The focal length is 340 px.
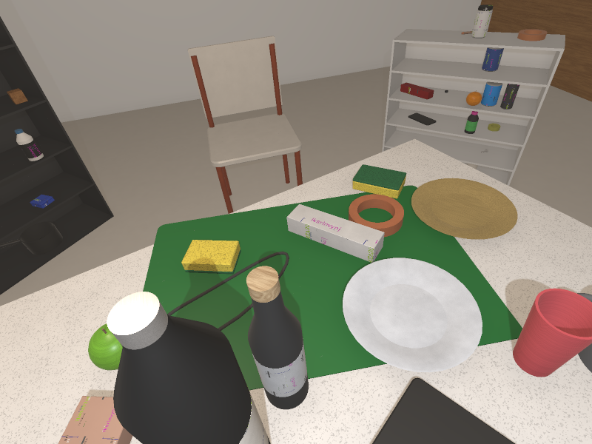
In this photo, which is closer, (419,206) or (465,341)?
(465,341)

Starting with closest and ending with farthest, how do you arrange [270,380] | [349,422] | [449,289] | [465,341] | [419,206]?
[270,380] < [349,422] < [465,341] < [449,289] < [419,206]

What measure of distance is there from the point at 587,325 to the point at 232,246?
1.737ft

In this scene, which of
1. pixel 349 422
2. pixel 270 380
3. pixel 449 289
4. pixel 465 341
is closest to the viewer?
pixel 270 380

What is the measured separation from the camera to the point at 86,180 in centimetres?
192.7

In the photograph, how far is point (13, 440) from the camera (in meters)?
0.44

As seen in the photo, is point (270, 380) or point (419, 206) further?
point (419, 206)

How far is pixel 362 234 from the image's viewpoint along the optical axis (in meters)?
0.62

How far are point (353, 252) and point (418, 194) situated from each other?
0.733ft

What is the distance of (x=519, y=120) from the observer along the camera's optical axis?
186.3 centimetres

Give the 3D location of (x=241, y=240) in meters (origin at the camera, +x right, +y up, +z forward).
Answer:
(-0.111, -0.037, 0.692)

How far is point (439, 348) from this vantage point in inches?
18.84

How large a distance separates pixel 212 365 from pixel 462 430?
337 mm

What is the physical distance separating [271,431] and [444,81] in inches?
80.91

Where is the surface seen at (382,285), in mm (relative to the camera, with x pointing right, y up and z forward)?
(146, -107, 571)

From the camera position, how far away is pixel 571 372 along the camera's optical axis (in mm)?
449

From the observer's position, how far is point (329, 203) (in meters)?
0.76

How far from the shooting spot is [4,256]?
1.86 metres

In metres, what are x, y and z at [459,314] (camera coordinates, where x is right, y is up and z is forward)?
(0.249, -0.141, 0.512)

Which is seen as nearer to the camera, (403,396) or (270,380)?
(270,380)

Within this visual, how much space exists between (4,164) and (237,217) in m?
1.59

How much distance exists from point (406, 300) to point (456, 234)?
18.4 centimetres

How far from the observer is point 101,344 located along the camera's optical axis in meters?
0.47
